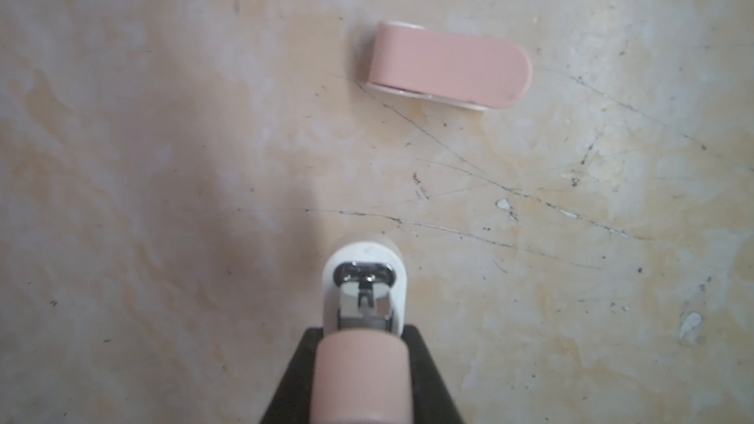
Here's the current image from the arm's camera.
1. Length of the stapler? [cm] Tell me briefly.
About 6.2 cm.
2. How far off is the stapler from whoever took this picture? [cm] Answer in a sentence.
That's 11.6 cm.
